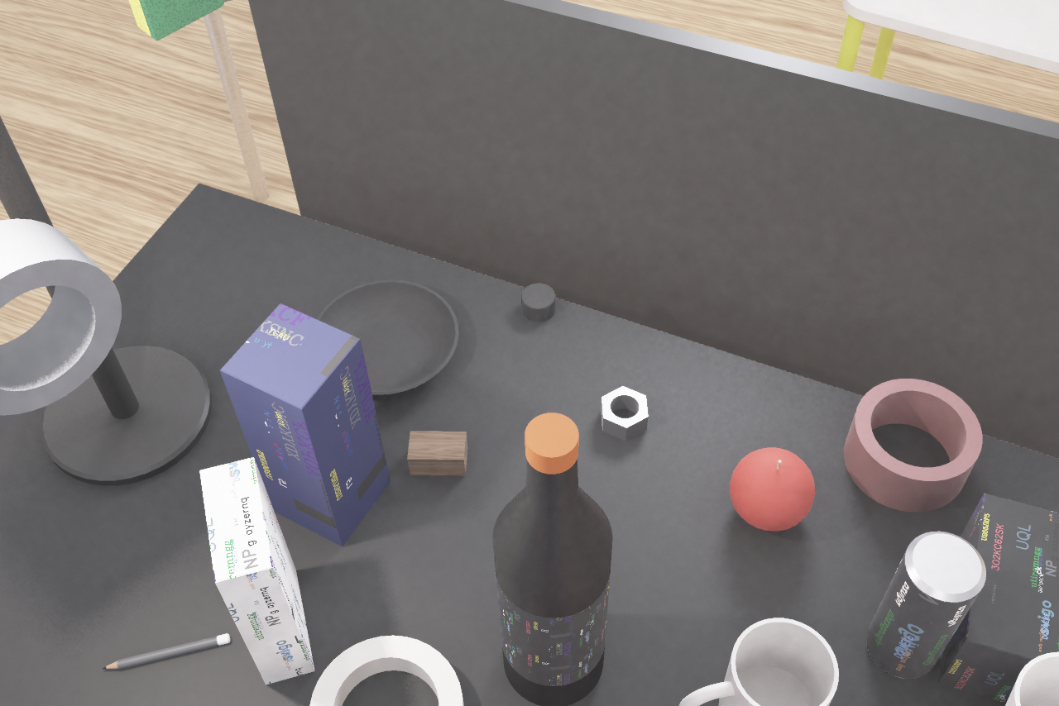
What is the Euclidean distance between the spot at pixel column 987, row 578 and the box seen at column 309, row 422, in mm?
Answer:
495 mm
distance camera the spot at pixel column 41, row 308
I need it in mm.
Answer:
2022 mm
Between the pen seen at column 170, row 652 and the cylinder seen at column 538, row 302, which is further from where the shot was taken?
Answer:
the cylinder
What's the 3D distance the bottle seen at column 553, row 572 to the cylinder seen at column 538, row 302, in mm?
Answer:
412 mm
Kindly provide the distance between the spot at pixel column 669, row 393 and the pen seen at column 170, row 652. I need it in mm.
Answer:
466 mm
Camera-to-spot at pixel column 669, row 393 range, in mm?
Answer:
1036 mm
What's the camera's distance to the spot at pixel column 773, row 627, in mm?
Answer:
822 mm
